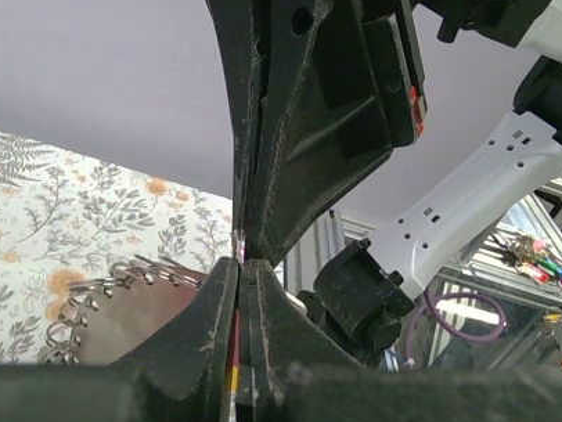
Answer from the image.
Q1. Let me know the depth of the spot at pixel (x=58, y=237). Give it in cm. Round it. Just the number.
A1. 60

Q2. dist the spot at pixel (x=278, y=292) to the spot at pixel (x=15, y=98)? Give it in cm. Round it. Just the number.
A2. 76

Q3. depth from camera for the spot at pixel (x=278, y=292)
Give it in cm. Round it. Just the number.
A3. 12

